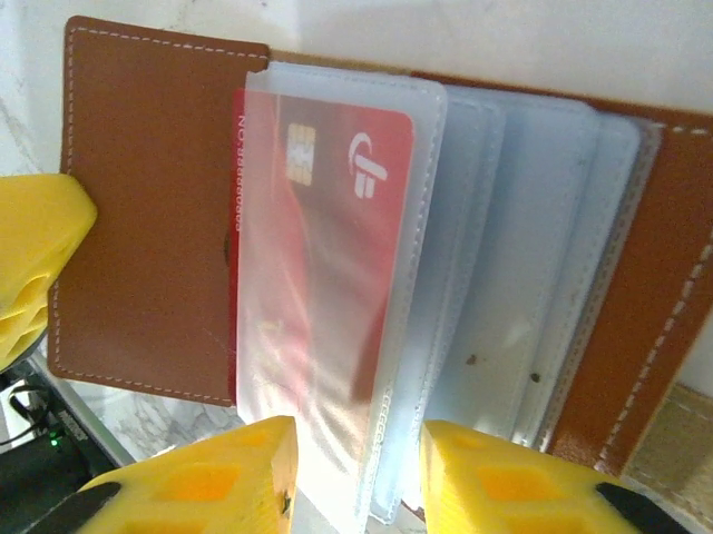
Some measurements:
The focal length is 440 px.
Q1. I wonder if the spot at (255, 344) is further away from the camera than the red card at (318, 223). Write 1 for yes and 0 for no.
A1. 1

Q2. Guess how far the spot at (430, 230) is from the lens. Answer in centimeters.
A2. 7.9 centimeters

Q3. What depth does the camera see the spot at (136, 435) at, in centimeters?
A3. 26.3 centimeters

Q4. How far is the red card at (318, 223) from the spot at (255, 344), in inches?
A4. 1.6 inches

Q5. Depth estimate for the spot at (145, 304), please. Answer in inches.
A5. 4.9 inches

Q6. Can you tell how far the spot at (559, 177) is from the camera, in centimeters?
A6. 7.1 centimeters

